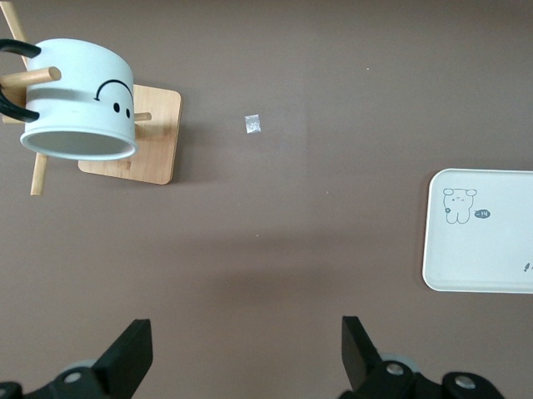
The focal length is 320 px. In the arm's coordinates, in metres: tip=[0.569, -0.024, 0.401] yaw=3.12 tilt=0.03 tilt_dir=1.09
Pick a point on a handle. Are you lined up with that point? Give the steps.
Handle: at (19, 47)
Where the gripper would land: (266, 212)
Error right in the image ≈ -0.188 m
Error up in the image ≈ 0.180 m
Image right, in the arm's axes = (cos(yaw), sin(yaw)) = (cos(3.12), sin(3.12)) = (-1.000, 0.022)
Image up, in the arm's axes = (-sin(yaw), cos(yaw)) = (-0.022, -1.000)
Move = error right · image right + error up · image up = -0.188 · (-1.000, 0.022) + 0.180 · (-0.022, -1.000) = (0.184, -0.184) m
New position = tip + move = (0.569, -0.024) + (0.184, -0.184) = (0.753, -0.208) m
Length of the move = √(0.184² + (-0.184)²) = 0.260 m
Lined up (within 0.02 m)? 0.260 ≥ 0.02, so no
